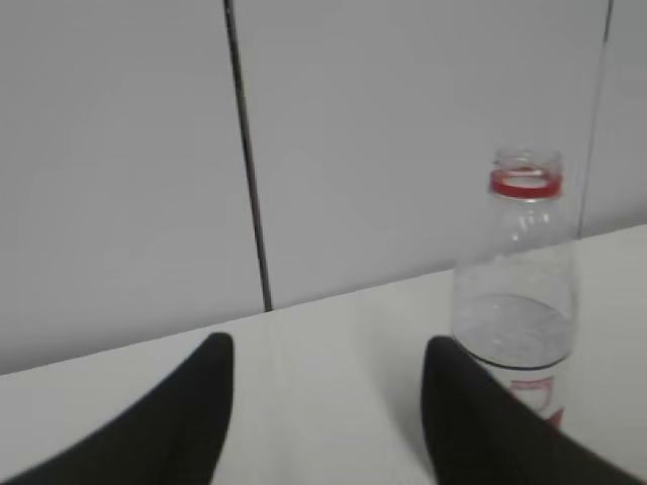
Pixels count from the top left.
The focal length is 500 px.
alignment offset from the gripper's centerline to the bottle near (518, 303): 0.088m right, 0.042m down
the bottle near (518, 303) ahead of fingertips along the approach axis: 0.106m
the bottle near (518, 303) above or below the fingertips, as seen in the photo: above
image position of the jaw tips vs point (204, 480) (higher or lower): higher
